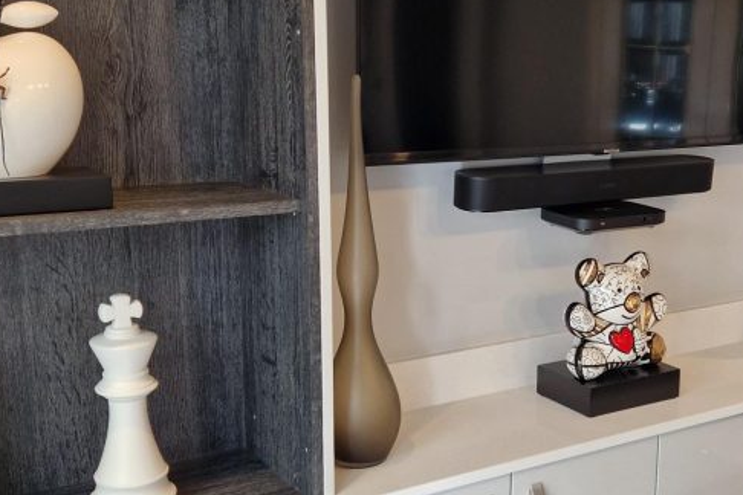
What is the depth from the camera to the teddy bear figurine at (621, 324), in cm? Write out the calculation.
Opposite edges: (592, 258), (592, 381)
Actual size across the line of sight ~ 24.7 cm
Apparent size = 381 - 258 = 123 px
Focal length ~ 1070 px
Distance = focal length * actual size / apparent size = 1070 * 24.7 / 123 = 214.9 cm
